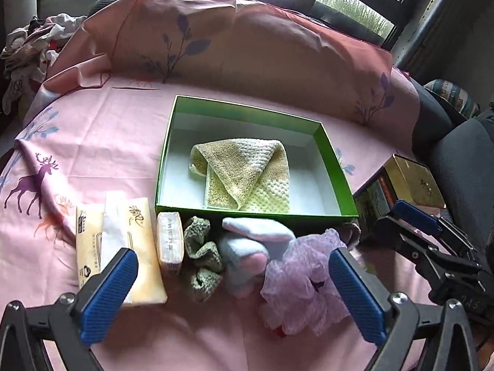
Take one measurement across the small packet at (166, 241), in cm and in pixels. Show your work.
Real size: about 2.7 cm
Endpoints: (156, 242), (184, 241)
Apparent size = sqrt((184 - 156)^2 + (242 - 241)^2) = 28 px
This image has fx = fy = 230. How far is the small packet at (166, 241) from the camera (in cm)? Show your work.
Depth = focal length * real size / apparent size = 230 * 2.7 / 28 = 22.2 cm
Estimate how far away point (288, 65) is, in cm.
52.4
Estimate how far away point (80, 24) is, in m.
0.358
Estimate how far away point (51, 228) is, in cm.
22.9
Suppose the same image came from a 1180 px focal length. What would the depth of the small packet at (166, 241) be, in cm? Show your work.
Depth = focal length * real size / apparent size = 1180 * 2.7 / 28 = 113.8 cm
